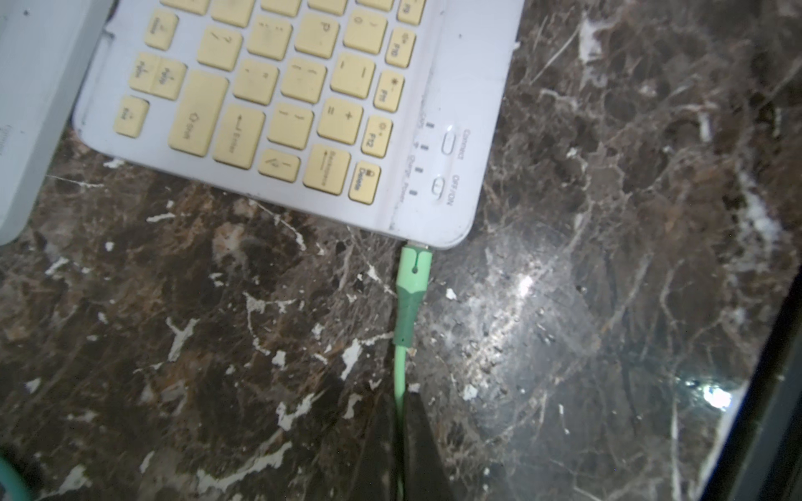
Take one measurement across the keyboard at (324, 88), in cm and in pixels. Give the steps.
True size ≈ 15.1 cm
Endpoints: (102, 37), (494, 127)
Size in the image = √((494 − 102)² + (127 − 37)²) = 402 px
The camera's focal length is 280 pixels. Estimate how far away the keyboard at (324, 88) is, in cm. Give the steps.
Depth = focal length × true size / size in the image = 280 × 15.1 / 402 = 10.5 cm
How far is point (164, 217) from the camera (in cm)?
10.4
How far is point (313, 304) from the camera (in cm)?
10.2
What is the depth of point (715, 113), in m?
0.110
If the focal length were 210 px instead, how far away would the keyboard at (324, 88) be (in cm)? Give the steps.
Depth = focal length × true size / size in the image = 210 × 15.1 / 402 = 7.9 cm
